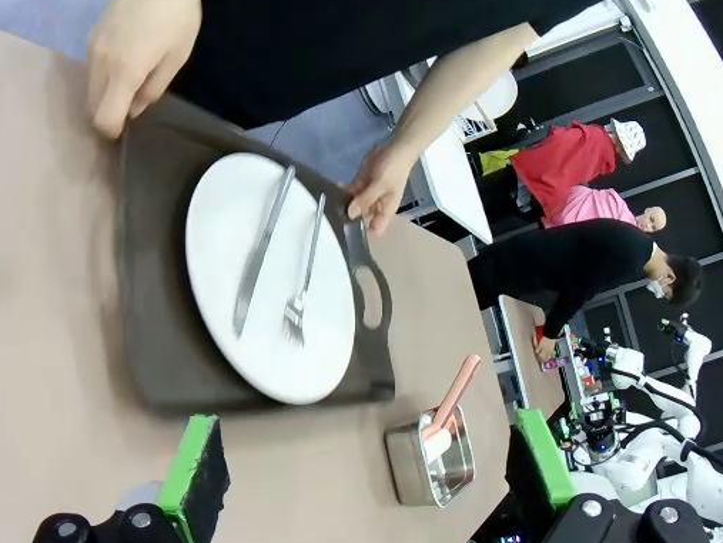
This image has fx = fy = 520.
(1) The plate at <268, 277> further away than point <117, 348>?
Solution: Yes
(2) camera to point <211, 258> longer than camera to point <539, 371>?
Solution: No
(3) How far off is point <457, 542> from whoever took this picture?
Solution: Roughly 73.0 cm
